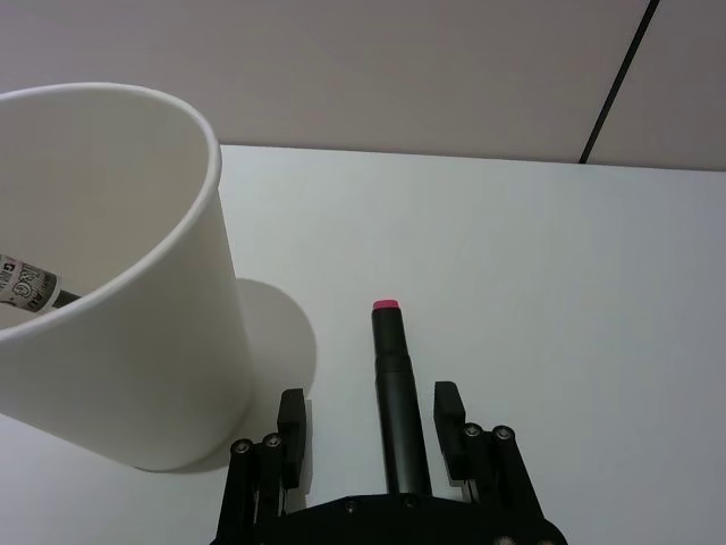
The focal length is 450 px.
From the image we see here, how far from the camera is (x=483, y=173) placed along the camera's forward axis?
27.5cm

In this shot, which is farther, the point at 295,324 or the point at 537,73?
the point at 537,73

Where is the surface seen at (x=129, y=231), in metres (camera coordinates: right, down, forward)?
(-0.082, -0.015, 0.158)

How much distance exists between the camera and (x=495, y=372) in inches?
7.84

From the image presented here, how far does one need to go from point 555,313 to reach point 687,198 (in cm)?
12.7

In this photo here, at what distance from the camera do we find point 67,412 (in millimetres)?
105

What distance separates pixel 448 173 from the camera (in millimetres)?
275

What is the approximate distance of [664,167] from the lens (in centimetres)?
28.0

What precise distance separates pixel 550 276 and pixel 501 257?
26mm

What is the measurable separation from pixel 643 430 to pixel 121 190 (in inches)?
8.74

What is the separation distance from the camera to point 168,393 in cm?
12.2

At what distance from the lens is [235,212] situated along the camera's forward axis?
0.257 m

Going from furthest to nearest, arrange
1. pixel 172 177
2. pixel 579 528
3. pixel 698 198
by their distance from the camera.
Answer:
pixel 698 198, pixel 579 528, pixel 172 177

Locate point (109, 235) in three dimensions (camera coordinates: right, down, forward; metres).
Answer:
(-0.088, -0.013, 0.156)

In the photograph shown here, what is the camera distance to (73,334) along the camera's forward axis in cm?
8.2

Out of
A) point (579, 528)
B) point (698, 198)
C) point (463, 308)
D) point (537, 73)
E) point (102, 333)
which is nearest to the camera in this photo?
point (102, 333)

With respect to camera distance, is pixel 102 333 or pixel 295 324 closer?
pixel 102 333

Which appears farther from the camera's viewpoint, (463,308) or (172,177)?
(463,308)

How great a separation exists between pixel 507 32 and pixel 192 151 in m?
0.182

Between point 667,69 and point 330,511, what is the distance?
0.268 m

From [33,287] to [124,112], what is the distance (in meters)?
0.055

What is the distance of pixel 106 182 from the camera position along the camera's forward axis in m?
0.145

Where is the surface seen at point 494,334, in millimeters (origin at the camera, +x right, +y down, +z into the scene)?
(63, 29, 211)
